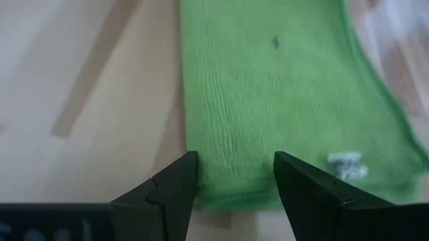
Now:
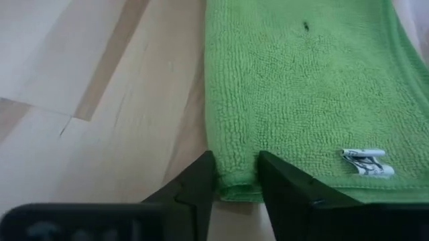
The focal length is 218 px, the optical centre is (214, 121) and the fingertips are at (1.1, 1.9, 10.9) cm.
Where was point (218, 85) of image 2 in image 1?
[201, 100]
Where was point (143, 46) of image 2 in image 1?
[124, 61]
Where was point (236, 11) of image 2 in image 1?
[213, 27]
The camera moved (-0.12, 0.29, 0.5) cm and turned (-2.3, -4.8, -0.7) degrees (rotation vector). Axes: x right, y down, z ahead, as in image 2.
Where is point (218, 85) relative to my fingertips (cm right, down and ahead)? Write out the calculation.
Same point in image 1: (201, 100)
Lens distortion: small
Corrected for the turn = (201, 100) rotated by (2.3, 4.8, 0.7) degrees = (220, 91)
Parallax in y = 91 - 85 = 6 px, too small to triangulate
Estimated depth ≈ 11.9 cm
Right of the camera = (x - centre x) × depth / focal length = (218 - 214) × 11.9 / 218 = 0.2 cm
Down from the camera = (y - centre y) × depth / focal length = (85 - 121) × 11.9 / 218 = -2.0 cm
Offset = (right, down, depth) - fingertips = (0.2, -2.0, 11.9) - (1.1, 1.9, 10.9) = (-0.9, -3.9, 1.0) cm
Would closing now pinch that exact spot? no
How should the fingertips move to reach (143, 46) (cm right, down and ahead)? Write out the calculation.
Same point in image 1: (124, 61)
Lens distortion: small
Corrected for the turn = (124, 61) rotated by (2.3, 4.8, 0.7) degrees = (145, 52)
Parallax in y = 52 - 46 = 6 px, too small to triangulate
Estimated depth ≈ 14.1 cm
Right of the camera = (x - centre x) × depth / focal length = (143 - 214) × 14.1 / 218 = -4.6 cm
Down from the camera = (y - centre y) × depth / focal length = (46 - 121) × 14.1 / 218 = -4.9 cm
Offset = (right, down, depth) - fingertips = (-4.6, -4.9, 14.1) - (1.1, 1.9, 10.9) = (-5.7, -6.8, 3.2) cm
Would closing now pinch that exact spot? no
